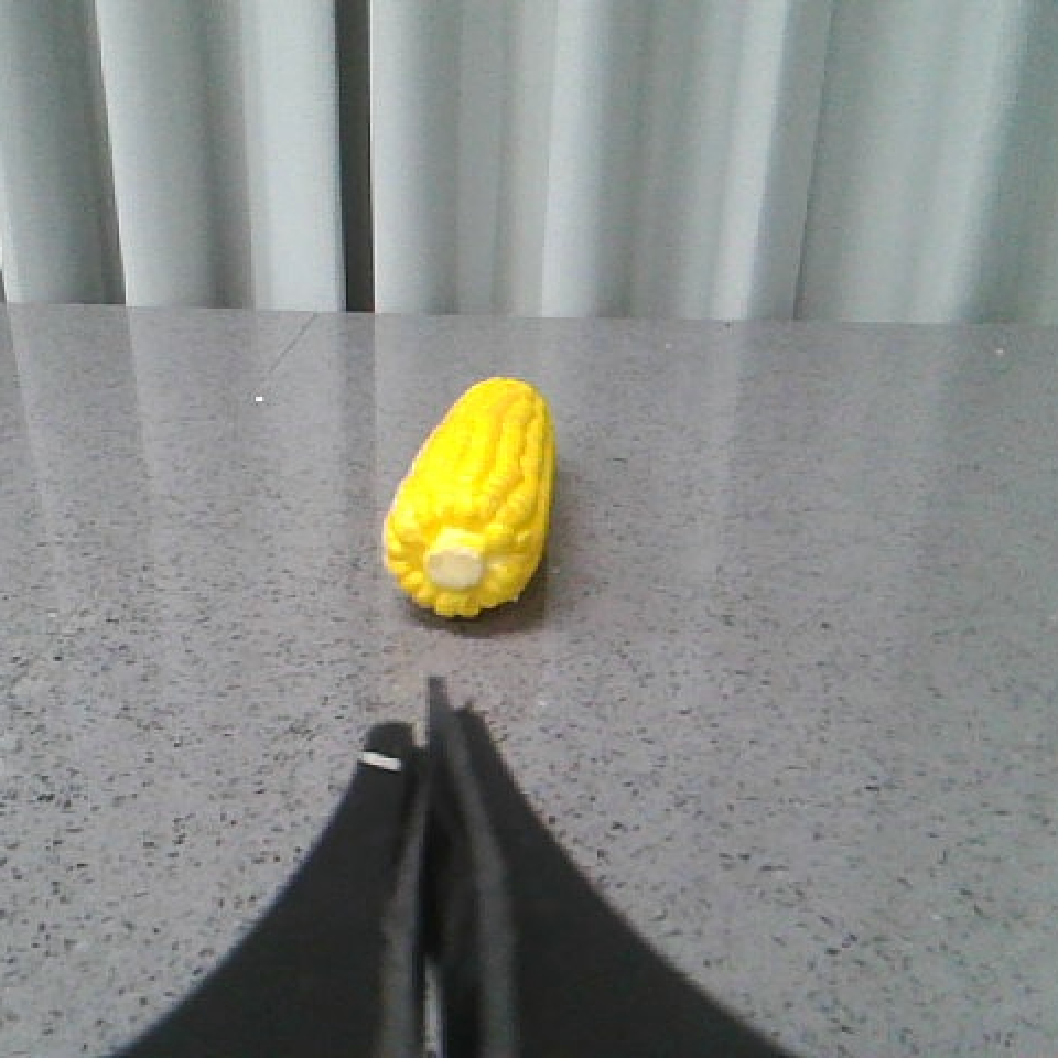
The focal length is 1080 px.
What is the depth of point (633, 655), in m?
0.32
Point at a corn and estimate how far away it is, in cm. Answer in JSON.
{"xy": [470, 512], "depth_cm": 32.2}
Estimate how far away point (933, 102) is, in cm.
67.4
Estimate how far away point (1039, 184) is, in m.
0.69
